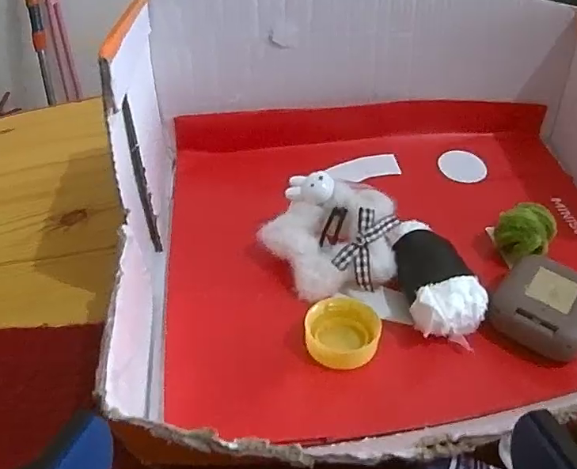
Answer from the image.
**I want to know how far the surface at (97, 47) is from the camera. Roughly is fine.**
It's roughly 113 centimetres from the lens.

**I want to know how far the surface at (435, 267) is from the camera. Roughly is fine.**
It's roughly 20 centimetres from the lens.

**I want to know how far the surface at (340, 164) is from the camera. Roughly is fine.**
It's roughly 29 centimetres from the lens.

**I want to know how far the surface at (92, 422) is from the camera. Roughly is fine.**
It's roughly 10 centimetres from the lens.

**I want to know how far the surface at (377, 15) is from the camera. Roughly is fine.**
It's roughly 27 centimetres from the lens.

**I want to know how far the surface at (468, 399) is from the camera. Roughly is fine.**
It's roughly 17 centimetres from the lens.

